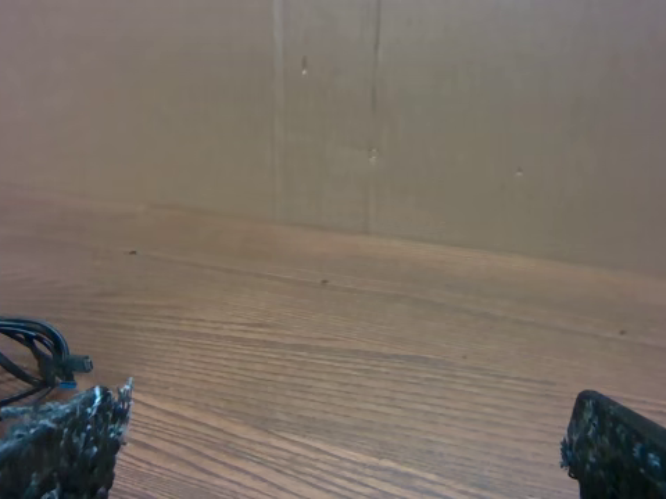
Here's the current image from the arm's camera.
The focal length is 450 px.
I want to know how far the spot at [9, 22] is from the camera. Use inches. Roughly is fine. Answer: 29
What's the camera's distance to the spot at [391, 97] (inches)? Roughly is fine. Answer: 22
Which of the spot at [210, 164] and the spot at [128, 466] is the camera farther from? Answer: spot at [210, 164]
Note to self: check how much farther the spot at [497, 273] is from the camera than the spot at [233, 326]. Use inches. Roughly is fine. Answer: 4
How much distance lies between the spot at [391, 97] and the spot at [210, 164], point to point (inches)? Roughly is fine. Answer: 12
